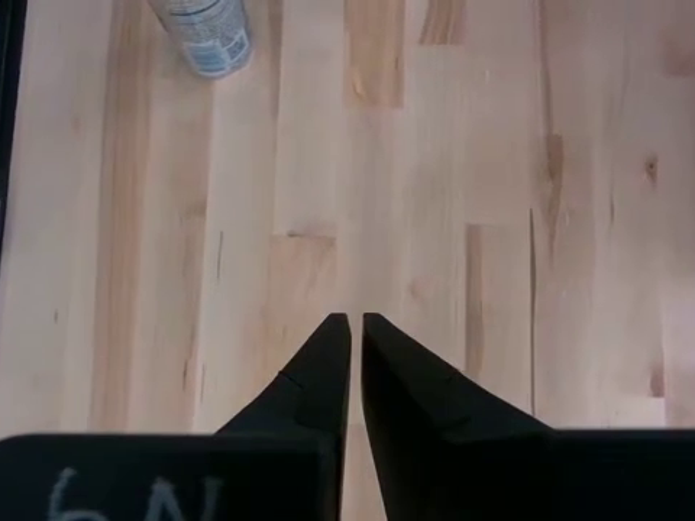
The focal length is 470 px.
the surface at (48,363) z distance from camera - 0.30 m.
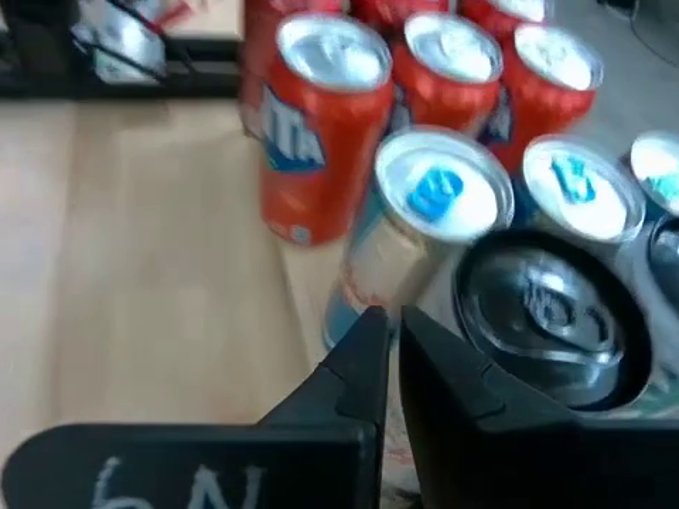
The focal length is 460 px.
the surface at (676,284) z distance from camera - 0.13 m.
